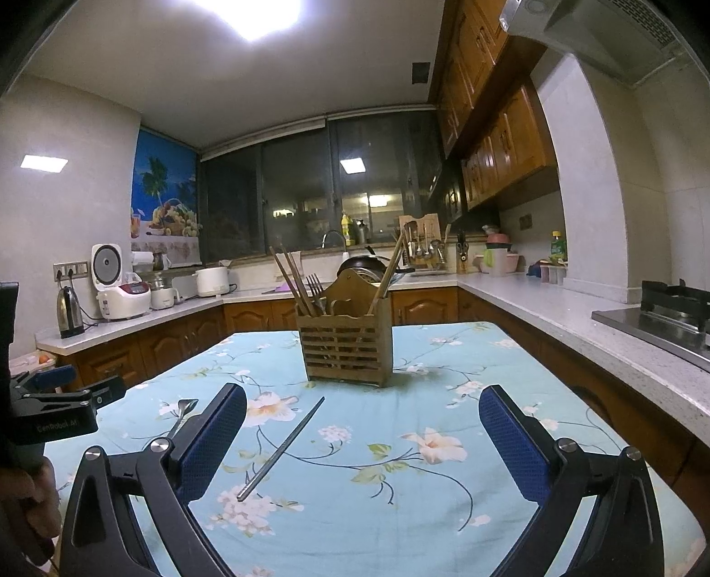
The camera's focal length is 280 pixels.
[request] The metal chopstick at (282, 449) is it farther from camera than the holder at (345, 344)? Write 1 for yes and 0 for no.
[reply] 0
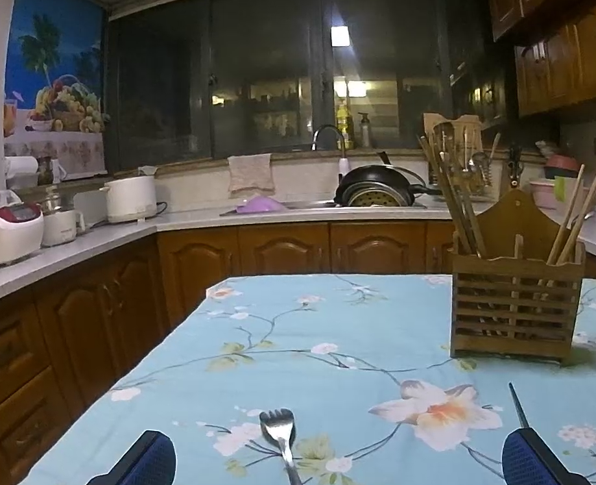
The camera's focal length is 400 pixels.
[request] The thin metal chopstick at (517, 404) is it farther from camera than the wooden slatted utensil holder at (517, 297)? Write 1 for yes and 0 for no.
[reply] 0
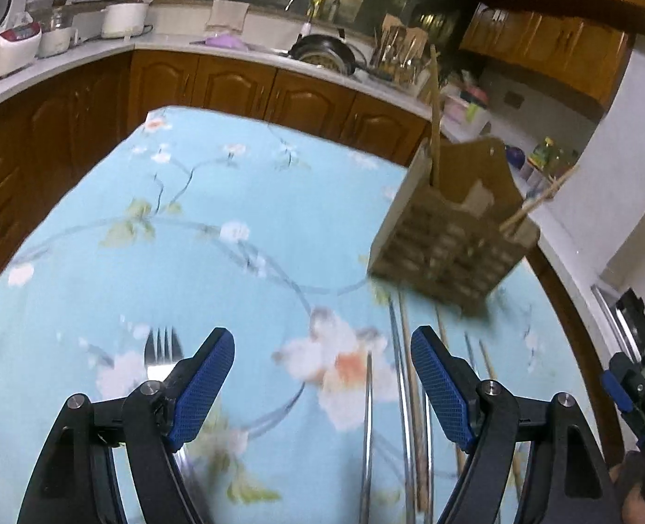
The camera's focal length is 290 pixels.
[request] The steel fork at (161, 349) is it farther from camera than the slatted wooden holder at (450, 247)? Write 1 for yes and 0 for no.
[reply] 0
